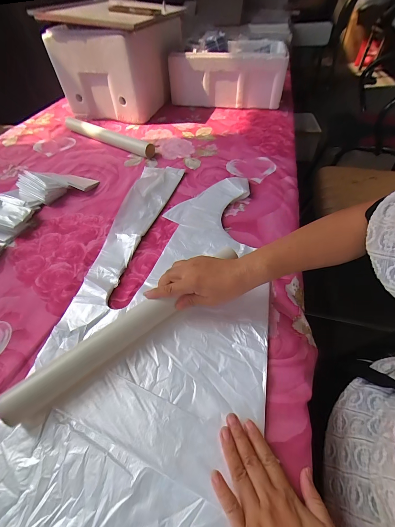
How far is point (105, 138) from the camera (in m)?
0.72
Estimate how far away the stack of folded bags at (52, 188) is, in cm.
58.3
